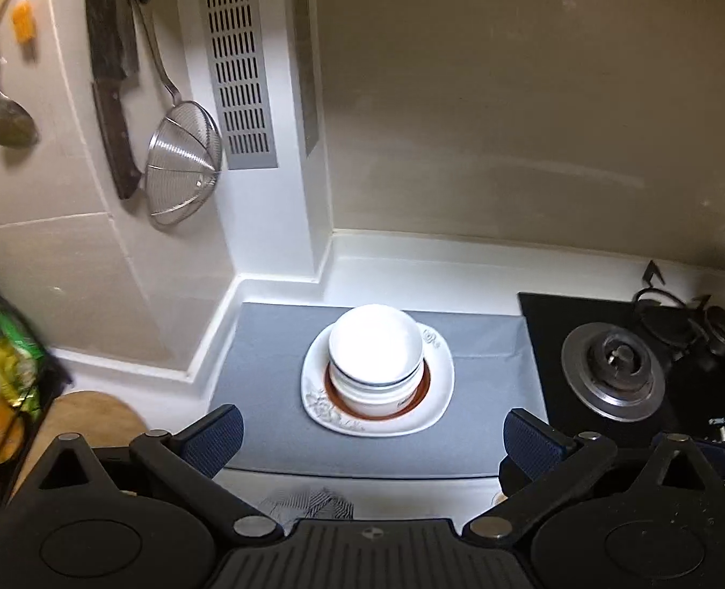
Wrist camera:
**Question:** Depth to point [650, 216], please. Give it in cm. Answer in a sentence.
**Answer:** Along the camera's viewing axis, point [650, 216] is 65.7 cm out.

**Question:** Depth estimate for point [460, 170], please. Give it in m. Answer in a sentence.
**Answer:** From the lens, point [460, 170] is about 0.673 m away.

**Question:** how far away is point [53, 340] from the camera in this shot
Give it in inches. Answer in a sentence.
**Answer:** Point [53, 340] lies at roughly 21.9 in from the camera.

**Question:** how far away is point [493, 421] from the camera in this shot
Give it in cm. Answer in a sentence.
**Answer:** From the viewpoint of this photo, point [493, 421] is 53.0 cm away.

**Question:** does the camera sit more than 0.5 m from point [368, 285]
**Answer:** Yes

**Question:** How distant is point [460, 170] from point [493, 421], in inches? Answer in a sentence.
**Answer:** The Euclidean distance from point [493, 421] to point [460, 170] measures 16.5 in.

